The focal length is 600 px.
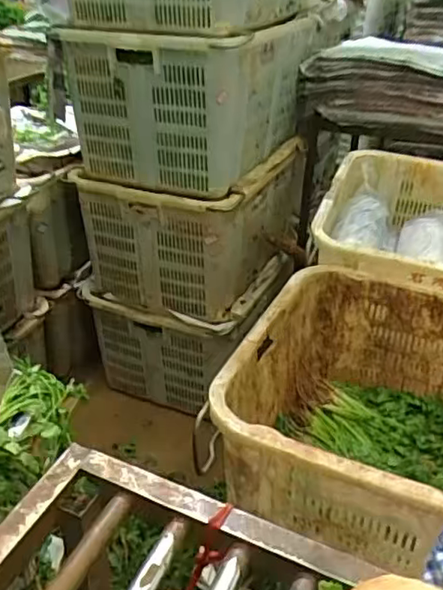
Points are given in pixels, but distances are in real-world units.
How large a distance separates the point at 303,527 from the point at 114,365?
3.584 ft

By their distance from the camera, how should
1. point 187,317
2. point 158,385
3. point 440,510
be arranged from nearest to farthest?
point 440,510
point 187,317
point 158,385

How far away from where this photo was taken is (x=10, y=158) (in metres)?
1.40

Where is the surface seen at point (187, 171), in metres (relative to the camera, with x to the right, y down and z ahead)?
(-0.079, -0.288, 1.387)

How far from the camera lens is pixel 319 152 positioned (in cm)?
230.7

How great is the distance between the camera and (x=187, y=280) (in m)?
1.54

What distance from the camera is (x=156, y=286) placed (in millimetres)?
1567

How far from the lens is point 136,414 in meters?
1.81

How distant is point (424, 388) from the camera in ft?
3.76

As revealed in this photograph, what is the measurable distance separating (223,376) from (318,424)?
1.147 ft

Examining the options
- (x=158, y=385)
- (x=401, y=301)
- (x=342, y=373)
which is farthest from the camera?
(x=158, y=385)

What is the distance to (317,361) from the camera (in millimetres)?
1220

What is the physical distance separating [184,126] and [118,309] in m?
0.57

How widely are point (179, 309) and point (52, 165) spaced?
51.6cm

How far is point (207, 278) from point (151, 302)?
0.571 ft

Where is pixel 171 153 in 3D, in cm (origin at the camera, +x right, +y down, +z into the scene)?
(-11.6, -32.7, 136.7)

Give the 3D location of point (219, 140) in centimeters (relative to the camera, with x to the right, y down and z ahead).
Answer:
(-0.5, -35.8, 137.8)

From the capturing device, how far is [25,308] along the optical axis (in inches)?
63.58

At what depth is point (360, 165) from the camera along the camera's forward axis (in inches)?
57.92

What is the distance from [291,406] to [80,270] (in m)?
0.90

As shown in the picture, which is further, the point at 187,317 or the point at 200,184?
the point at 187,317

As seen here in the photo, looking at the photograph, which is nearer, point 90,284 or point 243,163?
point 243,163
